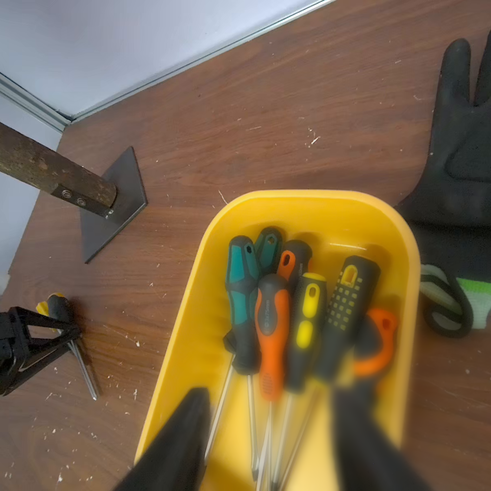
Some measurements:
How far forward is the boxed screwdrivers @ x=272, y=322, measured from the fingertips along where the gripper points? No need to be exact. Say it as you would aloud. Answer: ninety-four millimetres
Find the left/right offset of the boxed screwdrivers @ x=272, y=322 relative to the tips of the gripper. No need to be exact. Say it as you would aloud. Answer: right: five millimetres
